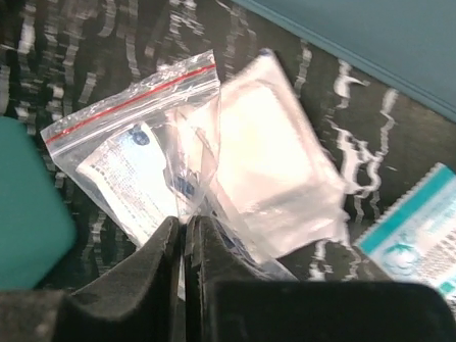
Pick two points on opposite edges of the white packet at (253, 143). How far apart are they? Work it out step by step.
True size ≈ 10.9 cm
Endpoints: (222, 85), (308, 243)
Apparent size = sqrt((308 - 222)^2 + (243 - 85)^2) = 180 px
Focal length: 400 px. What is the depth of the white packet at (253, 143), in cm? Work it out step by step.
Depth = focal length * true size / apparent size = 400 * 10.9 / 180 = 24.2 cm
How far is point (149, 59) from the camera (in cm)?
28.9
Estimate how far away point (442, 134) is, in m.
0.189
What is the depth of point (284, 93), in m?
0.226
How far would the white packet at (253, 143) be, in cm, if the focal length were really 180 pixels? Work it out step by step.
Depth = focal length * true size / apparent size = 180 * 10.9 / 180 = 10.9 cm
